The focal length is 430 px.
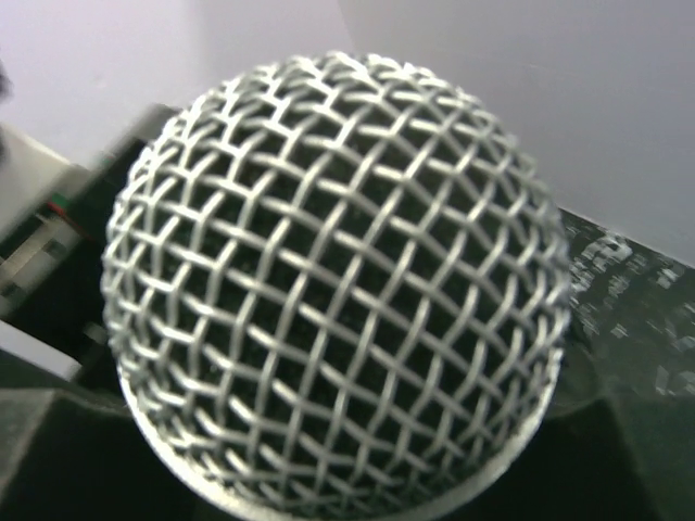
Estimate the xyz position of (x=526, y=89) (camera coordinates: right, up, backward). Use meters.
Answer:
(0.248, 0.244, -0.588)

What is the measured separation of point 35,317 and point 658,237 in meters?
0.677

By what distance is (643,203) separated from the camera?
0.553 metres

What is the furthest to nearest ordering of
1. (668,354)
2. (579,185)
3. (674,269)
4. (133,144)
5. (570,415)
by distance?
1. (579,185)
2. (674,269)
3. (668,354)
4. (133,144)
5. (570,415)

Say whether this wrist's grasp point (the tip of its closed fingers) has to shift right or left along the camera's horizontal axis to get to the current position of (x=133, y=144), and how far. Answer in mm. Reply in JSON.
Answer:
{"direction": "left", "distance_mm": 80}

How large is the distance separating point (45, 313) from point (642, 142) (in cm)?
59.7

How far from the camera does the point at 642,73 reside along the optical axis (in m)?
0.445

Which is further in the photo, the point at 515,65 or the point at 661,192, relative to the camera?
the point at 515,65

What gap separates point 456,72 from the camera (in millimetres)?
676

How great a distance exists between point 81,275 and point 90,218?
0.079ft

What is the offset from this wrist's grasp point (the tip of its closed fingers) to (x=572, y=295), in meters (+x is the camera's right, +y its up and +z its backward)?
(0.316, -0.023, -0.442)

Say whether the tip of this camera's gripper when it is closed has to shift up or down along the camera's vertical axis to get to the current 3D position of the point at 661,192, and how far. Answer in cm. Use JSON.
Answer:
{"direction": "up", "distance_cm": 10.9}

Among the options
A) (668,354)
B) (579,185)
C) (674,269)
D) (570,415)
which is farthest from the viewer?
(579,185)

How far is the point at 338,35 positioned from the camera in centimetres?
82.4

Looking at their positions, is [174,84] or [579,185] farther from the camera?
[174,84]

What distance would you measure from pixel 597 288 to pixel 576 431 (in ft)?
2.107

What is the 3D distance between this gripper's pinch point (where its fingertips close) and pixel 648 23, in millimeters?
468

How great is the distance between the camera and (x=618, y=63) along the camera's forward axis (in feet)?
1.505

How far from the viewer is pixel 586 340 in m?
0.549

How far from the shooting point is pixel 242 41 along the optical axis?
735mm

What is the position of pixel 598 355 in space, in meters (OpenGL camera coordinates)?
(0.317, -0.114, -0.532)

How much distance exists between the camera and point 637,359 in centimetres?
51.2

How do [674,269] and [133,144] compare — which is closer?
[133,144]

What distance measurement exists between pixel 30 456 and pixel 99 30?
2.529ft

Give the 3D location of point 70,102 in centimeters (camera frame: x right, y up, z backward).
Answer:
(-42.5, 24.8, -64.4)

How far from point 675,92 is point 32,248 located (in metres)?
0.557

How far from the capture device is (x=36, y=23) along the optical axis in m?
0.580
